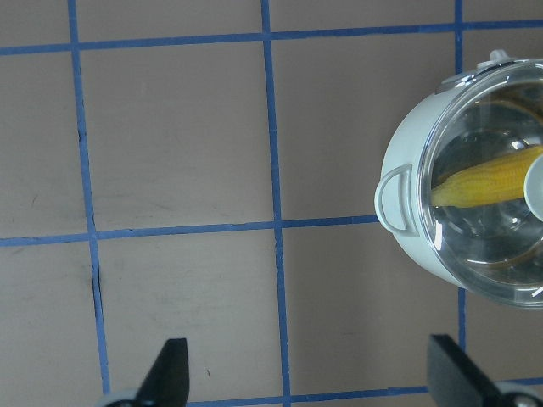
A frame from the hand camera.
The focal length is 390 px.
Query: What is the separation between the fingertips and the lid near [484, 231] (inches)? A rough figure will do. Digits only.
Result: 15
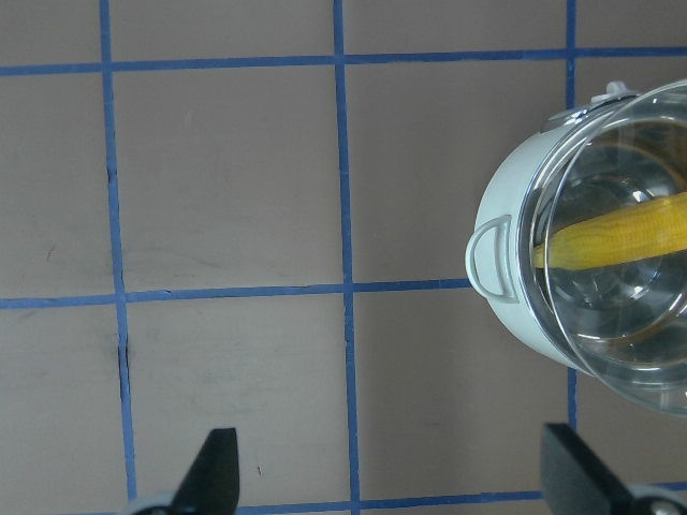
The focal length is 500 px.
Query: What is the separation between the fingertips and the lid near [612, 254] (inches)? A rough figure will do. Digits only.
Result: 14
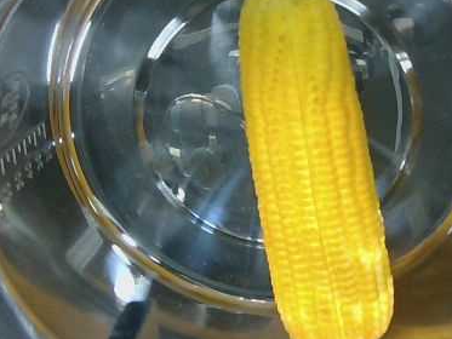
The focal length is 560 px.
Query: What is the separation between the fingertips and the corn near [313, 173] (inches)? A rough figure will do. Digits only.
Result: 2
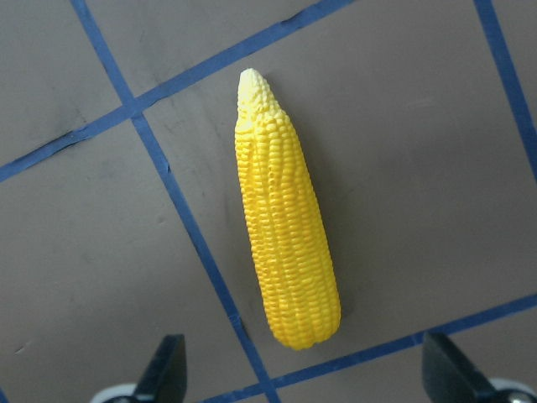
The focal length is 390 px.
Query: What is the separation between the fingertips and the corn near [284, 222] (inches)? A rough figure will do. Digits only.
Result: 4
